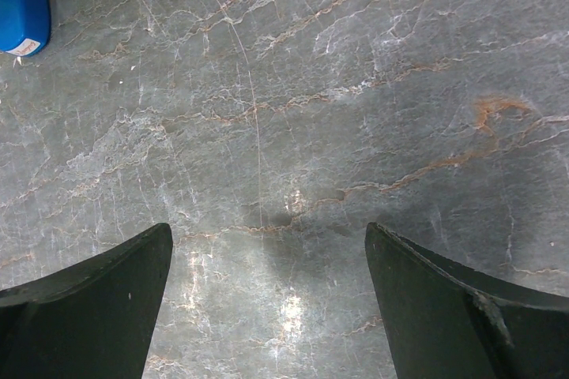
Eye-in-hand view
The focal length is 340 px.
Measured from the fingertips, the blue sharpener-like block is 24.4 centimeters away.
